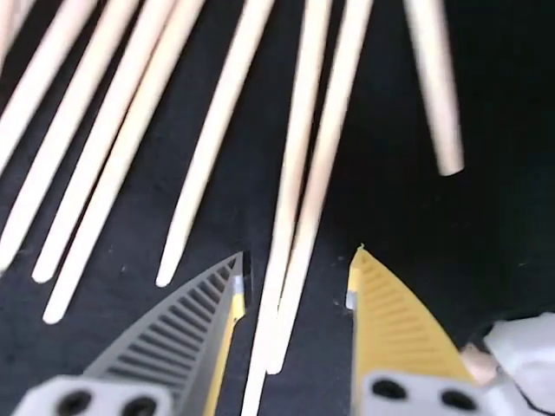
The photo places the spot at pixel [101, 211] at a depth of 12 cm.
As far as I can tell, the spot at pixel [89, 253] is 13 cm from the camera.
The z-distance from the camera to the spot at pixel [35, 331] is 15 cm.
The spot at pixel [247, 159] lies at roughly 12 cm from the camera.
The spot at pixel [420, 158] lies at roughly 12 cm from the camera.
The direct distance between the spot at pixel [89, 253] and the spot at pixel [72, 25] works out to 7 cm.
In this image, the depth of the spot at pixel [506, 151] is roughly 11 cm.
